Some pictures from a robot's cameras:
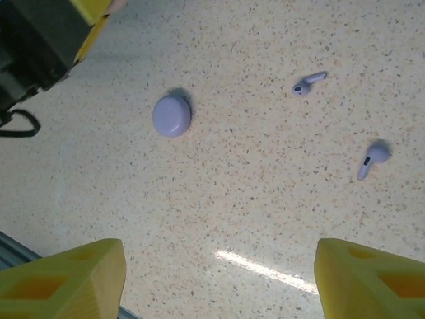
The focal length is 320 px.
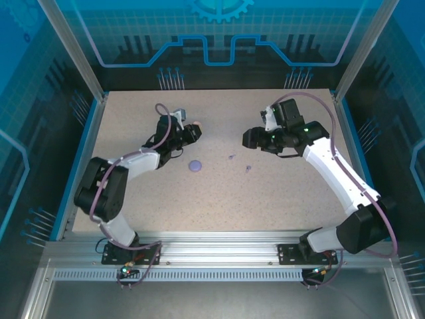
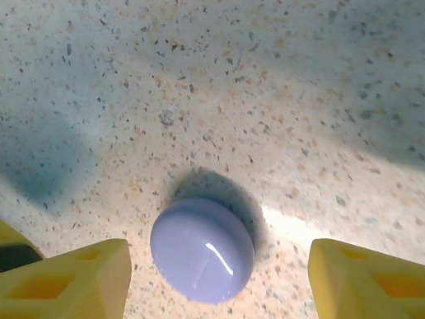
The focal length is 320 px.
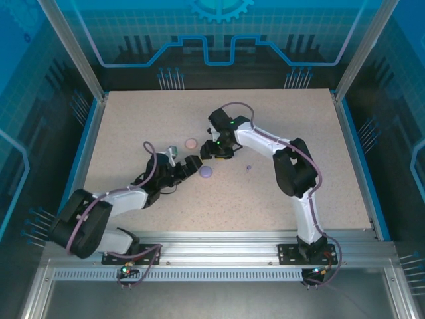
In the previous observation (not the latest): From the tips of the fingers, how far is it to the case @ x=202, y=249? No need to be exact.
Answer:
The case @ x=202, y=249 is 5 cm away.
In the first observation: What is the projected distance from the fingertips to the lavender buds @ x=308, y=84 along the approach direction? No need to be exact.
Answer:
Estimated 22 cm.
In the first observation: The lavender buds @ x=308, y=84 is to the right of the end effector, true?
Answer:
Yes
